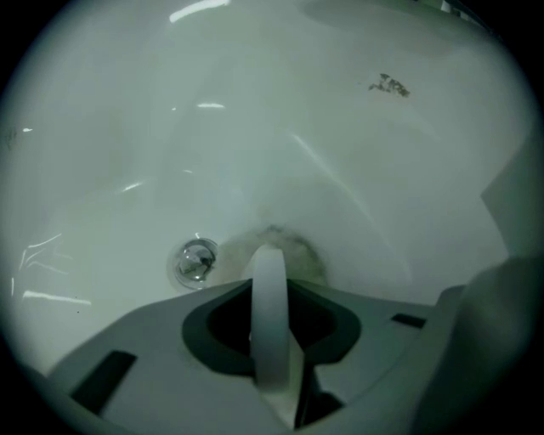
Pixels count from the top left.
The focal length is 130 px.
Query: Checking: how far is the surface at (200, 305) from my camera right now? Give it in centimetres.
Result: Close to 5.2 centimetres.
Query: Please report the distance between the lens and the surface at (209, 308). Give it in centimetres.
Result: 5.1 centimetres, roughly.
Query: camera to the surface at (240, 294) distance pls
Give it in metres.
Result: That's 0.074 metres.
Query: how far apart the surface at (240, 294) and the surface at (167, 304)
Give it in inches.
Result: I get 1.7 inches.
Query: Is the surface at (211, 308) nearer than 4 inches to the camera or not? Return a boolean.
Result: true
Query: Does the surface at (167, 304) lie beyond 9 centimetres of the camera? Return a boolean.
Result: false
